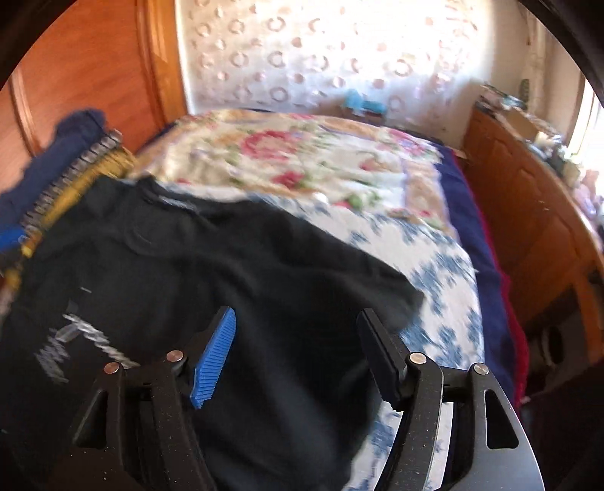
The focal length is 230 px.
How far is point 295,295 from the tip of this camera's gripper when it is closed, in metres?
0.033

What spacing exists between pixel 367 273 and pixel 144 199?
0.885 feet

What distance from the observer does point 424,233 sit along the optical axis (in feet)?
0.696

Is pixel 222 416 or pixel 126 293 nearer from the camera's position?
pixel 222 416

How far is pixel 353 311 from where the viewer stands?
0.144m

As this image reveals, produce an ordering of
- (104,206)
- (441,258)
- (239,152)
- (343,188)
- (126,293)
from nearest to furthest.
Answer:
(126,293)
(441,258)
(104,206)
(343,188)
(239,152)

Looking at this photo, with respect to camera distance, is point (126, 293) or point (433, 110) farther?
point (433, 110)

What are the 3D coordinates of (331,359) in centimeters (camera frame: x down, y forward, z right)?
(6.7, 13.2, 2.2)

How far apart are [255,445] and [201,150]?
3.277ft

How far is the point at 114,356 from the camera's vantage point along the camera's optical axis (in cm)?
13.0

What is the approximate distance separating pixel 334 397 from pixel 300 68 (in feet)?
6.333

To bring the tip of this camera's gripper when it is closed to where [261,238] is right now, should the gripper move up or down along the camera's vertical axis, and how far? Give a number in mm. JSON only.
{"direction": "up", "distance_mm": 46}

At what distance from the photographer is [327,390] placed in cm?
12.3

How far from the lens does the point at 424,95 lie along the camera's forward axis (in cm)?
125.2

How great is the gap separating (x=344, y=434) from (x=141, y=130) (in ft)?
4.319

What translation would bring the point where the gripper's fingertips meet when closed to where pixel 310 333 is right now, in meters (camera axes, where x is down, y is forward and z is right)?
(0.017, 0.015, 0.009)

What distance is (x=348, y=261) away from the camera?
0.563ft

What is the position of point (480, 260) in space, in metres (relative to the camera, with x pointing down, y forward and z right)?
(0.026, 0.506, 0.524)

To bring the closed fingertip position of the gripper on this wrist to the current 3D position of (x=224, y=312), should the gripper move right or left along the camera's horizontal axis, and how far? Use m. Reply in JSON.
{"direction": "left", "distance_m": 0.034}

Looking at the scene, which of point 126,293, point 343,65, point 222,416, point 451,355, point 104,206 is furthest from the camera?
point 343,65

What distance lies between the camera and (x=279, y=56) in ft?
4.293

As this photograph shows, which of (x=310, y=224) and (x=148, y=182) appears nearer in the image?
(x=310, y=224)

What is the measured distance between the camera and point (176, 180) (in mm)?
721

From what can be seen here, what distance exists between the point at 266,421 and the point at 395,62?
1.930 m

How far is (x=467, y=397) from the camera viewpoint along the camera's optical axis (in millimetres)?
53

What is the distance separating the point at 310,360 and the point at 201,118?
1.333m

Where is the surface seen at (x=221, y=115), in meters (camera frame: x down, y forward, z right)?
(-0.740, 1.076, -0.406)
